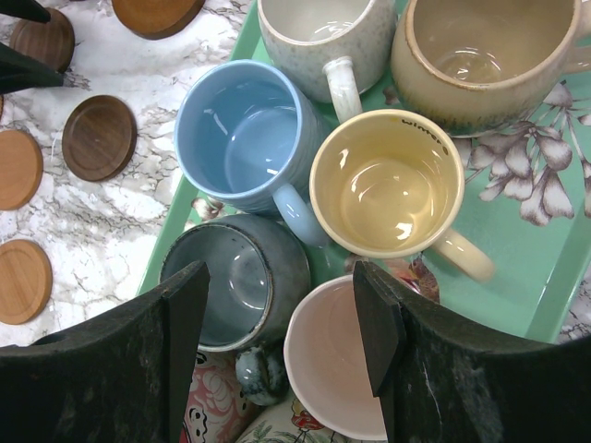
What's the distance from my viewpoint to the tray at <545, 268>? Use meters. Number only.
0.255
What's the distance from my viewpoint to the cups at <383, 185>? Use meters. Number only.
0.281
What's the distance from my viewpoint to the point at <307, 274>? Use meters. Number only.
0.260
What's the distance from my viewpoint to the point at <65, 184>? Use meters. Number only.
0.382
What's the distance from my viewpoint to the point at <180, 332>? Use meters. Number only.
0.110
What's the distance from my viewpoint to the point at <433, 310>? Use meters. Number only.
0.092
